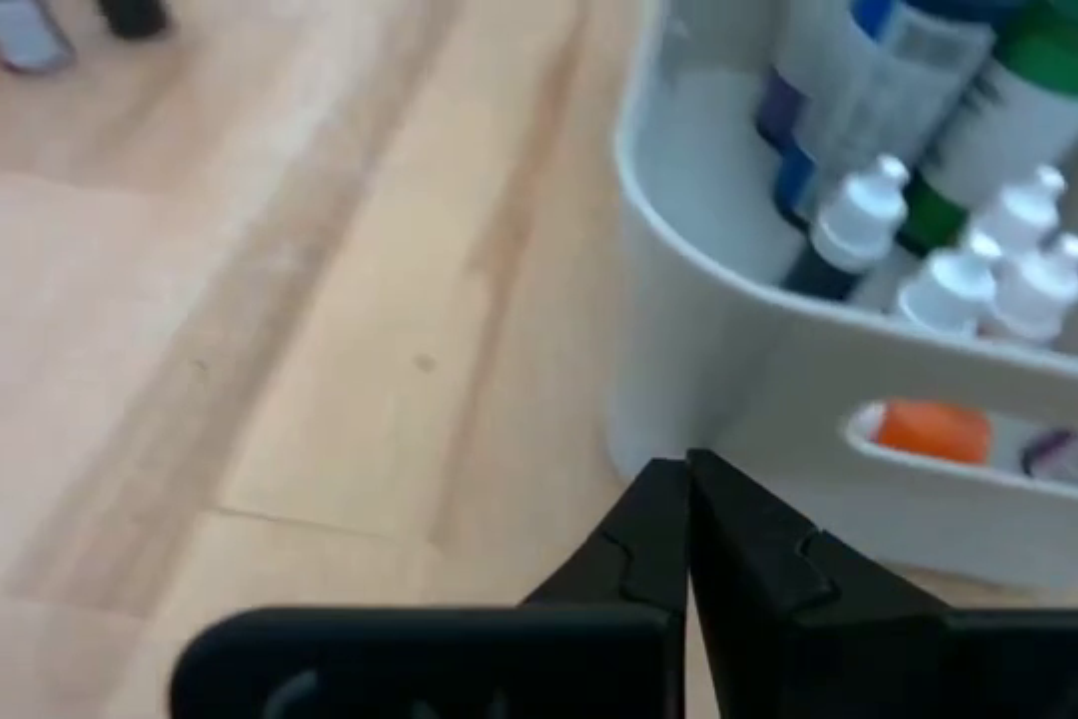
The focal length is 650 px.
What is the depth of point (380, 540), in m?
0.131
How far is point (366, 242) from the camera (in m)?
0.175
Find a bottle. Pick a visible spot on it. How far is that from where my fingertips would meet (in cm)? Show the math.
Where the fingertips would meet: pixel (685, 472), depth: about 10.9 cm
Bottle: pixel (1069, 52), depth: about 15.8 cm
Ahead = object depth - fingertip depth = 15.8 - 10.9 = 4.9 cm
Right of the fingertips: about 10.0 cm
Down from the fingertips: about -9.5 cm
Total distance = sqrt(ahead^2 + right^2 + down^2) = sqrt(4.9^2 + 10.0^2 + (-9.5)^2) = 14.6 cm
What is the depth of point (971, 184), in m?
0.186
